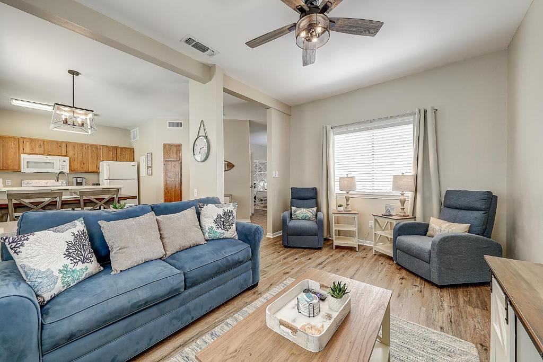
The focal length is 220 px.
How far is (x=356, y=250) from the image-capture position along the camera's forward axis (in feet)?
12.0

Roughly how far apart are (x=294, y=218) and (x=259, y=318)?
3.01 m

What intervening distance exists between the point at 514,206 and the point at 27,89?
7446 millimetres

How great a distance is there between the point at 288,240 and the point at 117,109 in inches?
191

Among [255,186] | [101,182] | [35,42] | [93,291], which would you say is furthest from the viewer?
[255,186]

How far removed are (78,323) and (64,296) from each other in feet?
0.71

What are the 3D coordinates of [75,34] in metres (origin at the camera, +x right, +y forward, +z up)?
(-2.21, 2.48, 1.65)

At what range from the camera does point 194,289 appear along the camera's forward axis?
1.83 m

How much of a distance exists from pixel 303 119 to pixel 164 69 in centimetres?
271

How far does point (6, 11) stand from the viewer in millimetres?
2129

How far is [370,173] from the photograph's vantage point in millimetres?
3887

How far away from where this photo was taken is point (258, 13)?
2.15 m

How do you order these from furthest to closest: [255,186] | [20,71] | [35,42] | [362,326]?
[255,186] > [20,71] > [35,42] > [362,326]

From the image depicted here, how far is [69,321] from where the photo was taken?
1.21m

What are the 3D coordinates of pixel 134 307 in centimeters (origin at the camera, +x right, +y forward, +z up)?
(-90, 145, -83)

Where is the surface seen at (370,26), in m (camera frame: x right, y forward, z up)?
(0.82, 1.83, 1.28)

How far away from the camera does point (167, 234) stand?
2.08m

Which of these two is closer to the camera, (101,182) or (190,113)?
(190,113)

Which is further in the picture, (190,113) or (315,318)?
(190,113)

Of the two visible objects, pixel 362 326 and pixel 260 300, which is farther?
pixel 260 300

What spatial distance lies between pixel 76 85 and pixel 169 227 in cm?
356

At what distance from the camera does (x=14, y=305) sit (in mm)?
1058

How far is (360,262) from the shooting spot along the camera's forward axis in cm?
317
